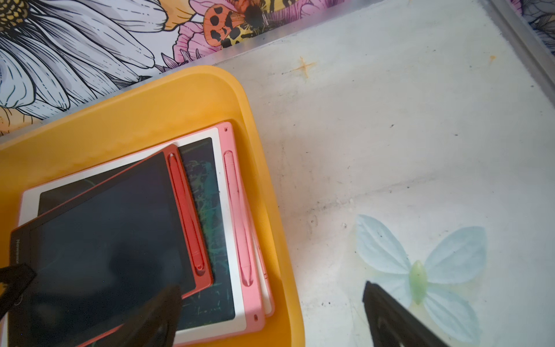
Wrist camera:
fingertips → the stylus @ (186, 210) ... 13.8 centimetres
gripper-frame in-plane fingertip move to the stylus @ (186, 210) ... left by 9.0 centimetres / down by 2.5 centimetres
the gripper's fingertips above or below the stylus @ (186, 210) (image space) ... below
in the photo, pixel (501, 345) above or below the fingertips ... below
